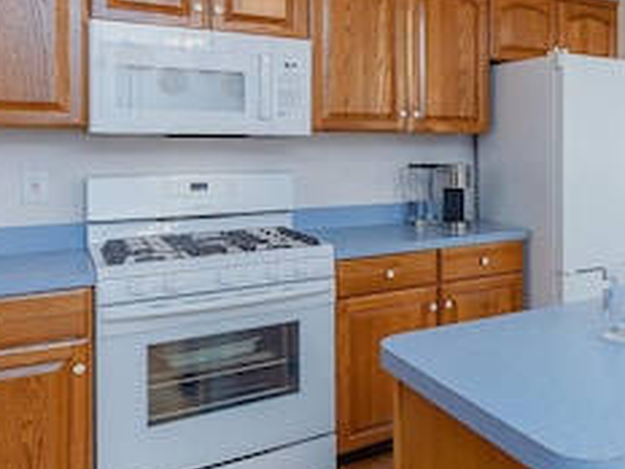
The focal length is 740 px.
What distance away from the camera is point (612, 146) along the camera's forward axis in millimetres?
3170

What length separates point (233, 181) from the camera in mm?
3333

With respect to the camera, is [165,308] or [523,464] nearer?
[523,464]

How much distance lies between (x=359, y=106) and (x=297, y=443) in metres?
1.43

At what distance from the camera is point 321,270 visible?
2.92m

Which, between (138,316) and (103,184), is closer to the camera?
(138,316)

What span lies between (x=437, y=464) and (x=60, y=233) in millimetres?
2252

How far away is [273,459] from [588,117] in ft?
6.30

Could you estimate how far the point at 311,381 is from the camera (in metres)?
2.92

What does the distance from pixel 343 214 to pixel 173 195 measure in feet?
2.60

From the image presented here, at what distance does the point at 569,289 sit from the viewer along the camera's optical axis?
3105 mm

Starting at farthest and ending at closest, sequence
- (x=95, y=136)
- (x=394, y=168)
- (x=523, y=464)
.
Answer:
(x=394, y=168) → (x=95, y=136) → (x=523, y=464)

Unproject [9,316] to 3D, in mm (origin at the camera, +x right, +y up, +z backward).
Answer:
(-845, -255, -2529)

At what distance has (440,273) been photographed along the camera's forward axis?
10.5 feet

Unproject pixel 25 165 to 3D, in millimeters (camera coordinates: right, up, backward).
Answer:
(-977, 235, -3127)

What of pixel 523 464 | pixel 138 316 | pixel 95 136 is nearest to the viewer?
pixel 523 464

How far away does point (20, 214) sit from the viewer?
3128 mm

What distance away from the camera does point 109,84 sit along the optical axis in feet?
9.47

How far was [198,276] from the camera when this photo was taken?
107 inches

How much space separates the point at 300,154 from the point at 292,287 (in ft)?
2.86

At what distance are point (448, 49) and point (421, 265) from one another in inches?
40.8

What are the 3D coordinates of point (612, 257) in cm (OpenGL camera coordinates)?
(137, -10, -320)

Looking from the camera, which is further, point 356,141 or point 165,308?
point 356,141
